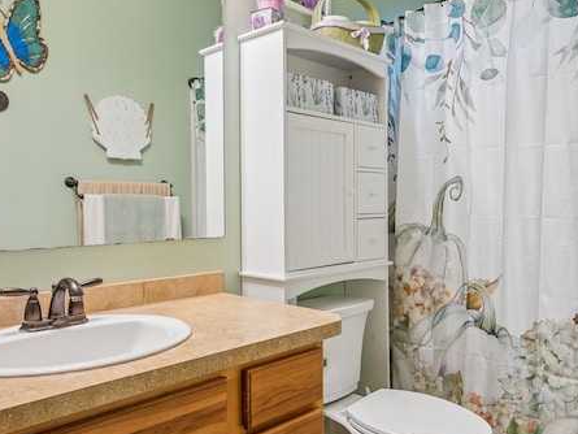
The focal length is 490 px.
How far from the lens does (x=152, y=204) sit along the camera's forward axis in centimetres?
143

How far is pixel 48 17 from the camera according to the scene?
123 centimetres

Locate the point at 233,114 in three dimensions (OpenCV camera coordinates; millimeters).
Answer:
(-192, -349, 1675)

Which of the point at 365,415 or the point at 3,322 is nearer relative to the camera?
the point at 3,322

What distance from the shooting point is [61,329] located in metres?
1.10

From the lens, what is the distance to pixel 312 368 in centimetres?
117

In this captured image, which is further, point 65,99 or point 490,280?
point 490,280

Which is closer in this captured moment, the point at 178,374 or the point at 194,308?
the point at 178,374

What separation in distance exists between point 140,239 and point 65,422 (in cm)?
69

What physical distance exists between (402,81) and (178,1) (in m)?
1.04

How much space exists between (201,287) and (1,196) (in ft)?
2.05

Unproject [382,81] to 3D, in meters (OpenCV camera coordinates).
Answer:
(0.37, -0.54, 1.98)

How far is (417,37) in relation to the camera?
207 cm

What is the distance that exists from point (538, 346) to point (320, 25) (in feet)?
4.56

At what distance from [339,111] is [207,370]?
1.19m

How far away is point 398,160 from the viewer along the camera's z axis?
83.9 inches

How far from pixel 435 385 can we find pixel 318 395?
1015 millimetres

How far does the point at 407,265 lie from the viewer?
6.86 ft

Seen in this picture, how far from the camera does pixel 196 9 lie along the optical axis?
5.06 feet

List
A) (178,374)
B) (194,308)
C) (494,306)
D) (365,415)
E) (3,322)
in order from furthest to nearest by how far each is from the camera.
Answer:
(494,306), (365,415), (194,308), (3,322), (178,374)

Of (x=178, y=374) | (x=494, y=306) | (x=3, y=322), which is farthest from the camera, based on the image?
(x=494, y=306)

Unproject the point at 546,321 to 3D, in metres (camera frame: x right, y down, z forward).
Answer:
(0.91, 0.37, 1.76)

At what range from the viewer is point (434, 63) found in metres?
2.02
